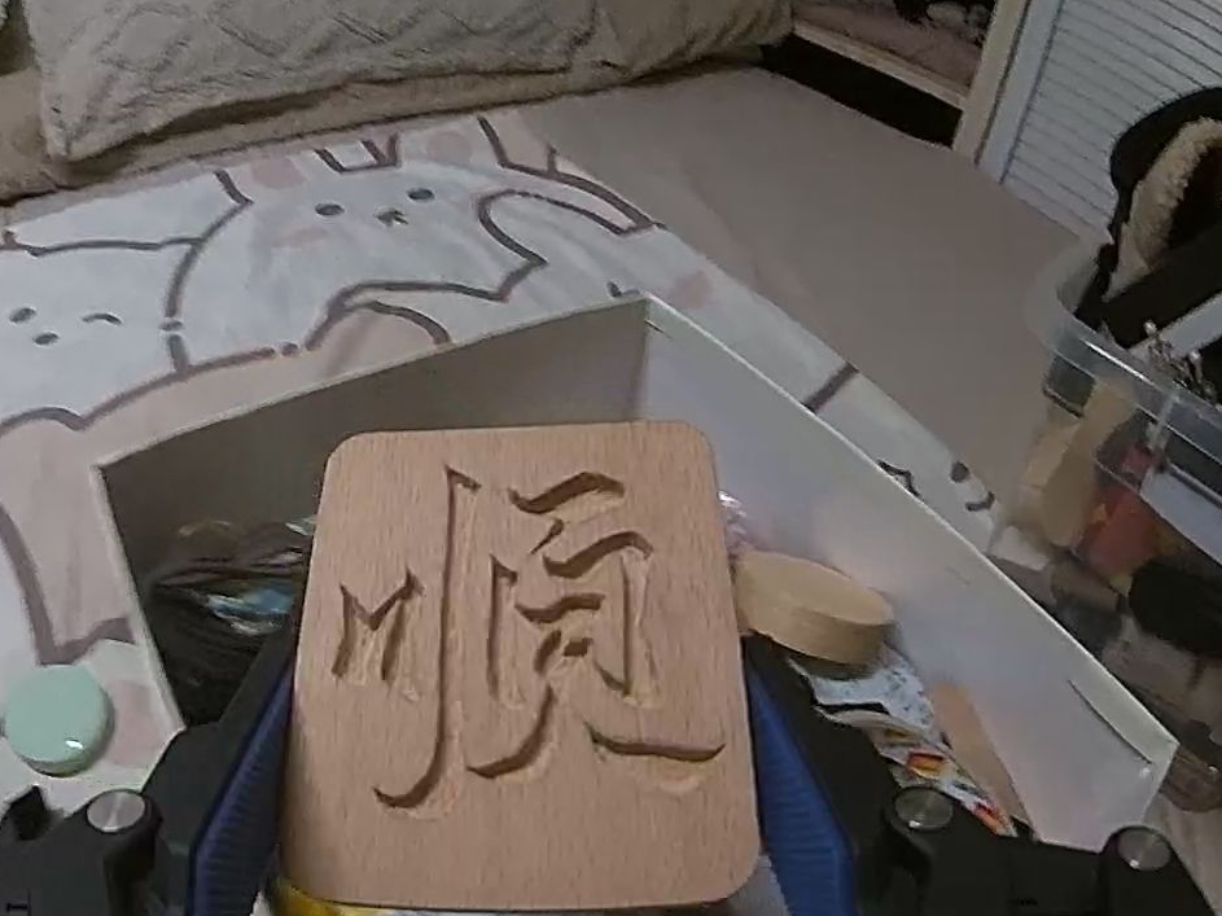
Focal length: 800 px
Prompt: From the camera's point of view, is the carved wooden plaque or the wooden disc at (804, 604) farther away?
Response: the wooden disc

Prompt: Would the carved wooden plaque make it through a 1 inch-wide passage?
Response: no

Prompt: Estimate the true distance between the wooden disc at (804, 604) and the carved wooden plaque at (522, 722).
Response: 8 inches

